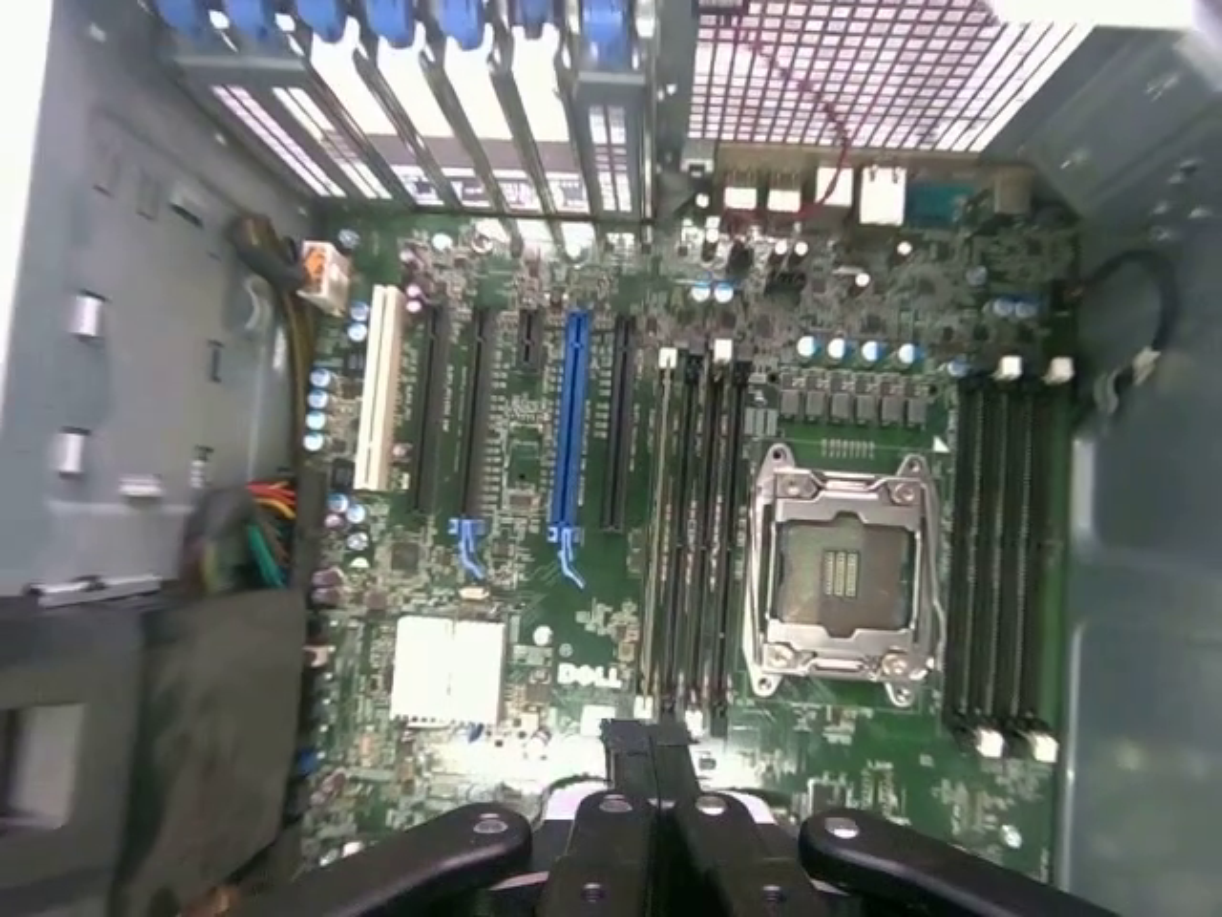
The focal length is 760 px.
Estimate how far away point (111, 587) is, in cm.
22.1
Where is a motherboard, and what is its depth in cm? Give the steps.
Location: (722, 478)
Endpoints: (325, 525), (1062, 540)
Size in pixels = √((1062 - 325)² + (540 - 525)²) = 737 px
True size ≈ 30.4 cm
Distance from the camera = focal length × true size / size in pixels = 760 × 30.4 / 737 = 31.3 cm
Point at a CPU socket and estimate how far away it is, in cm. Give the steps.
Location: (842, 549)
Endpoints: (837, 676), (851, 472)
Size in pixels = √((851 - 837)² + (676 - 472)²) = 204 px
True size ≈ 8.3 cm
Distance from the camera = focal length × true size / size in pixels = 760 × 8.3 / 204 = 30.9 cm
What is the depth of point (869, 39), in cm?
21.9
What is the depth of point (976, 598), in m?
0.304
